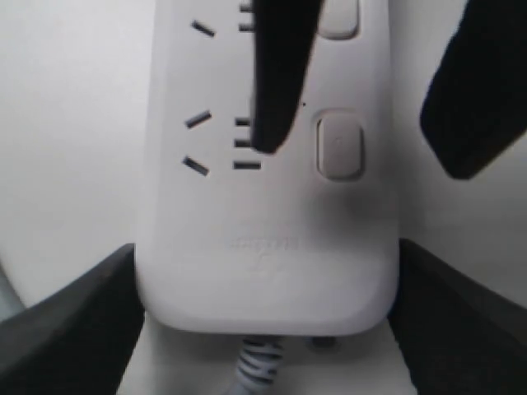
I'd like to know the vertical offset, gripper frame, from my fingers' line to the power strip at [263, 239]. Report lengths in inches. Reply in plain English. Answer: Roughly 0.8 inches up.
